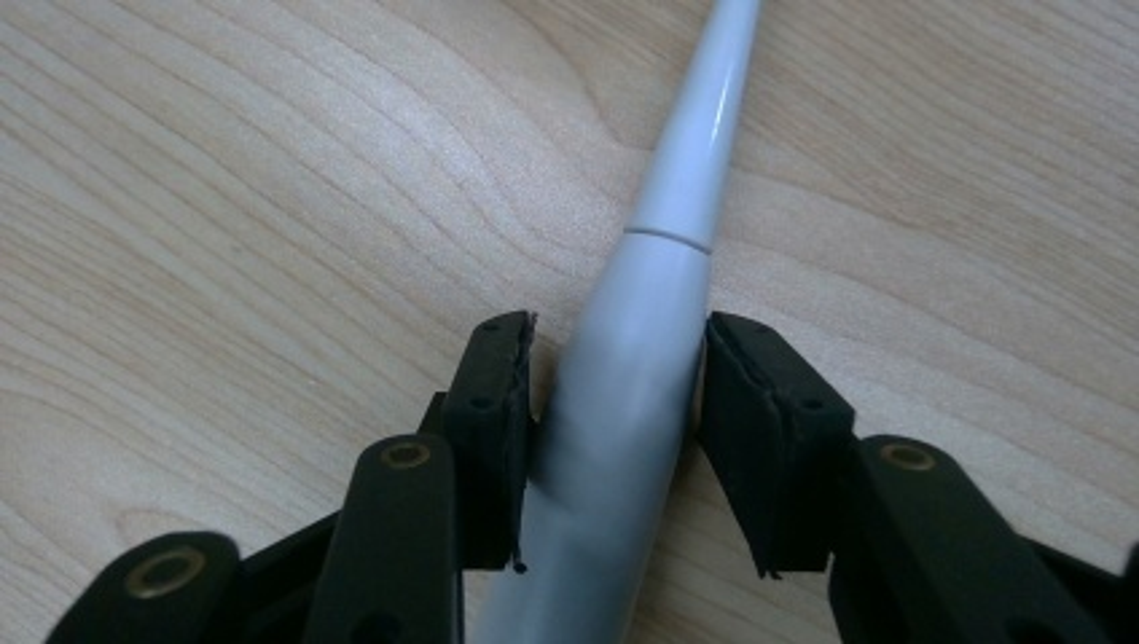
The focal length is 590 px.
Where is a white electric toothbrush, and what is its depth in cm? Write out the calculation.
Pixel: (640, 363)
Endpoints: (583, 311), (699, 346)
Apparent size = √((699 - 583)² + (346 - 311)²) = 121 px
Actual size ≈ 1.8 cm
Distance from the camera = focal length · actual size / apparent size = 590 · 1.8 / 121 = 8.8 cm
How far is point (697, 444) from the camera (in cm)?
10.9
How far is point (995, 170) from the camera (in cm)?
10.9
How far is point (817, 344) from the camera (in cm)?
11.1
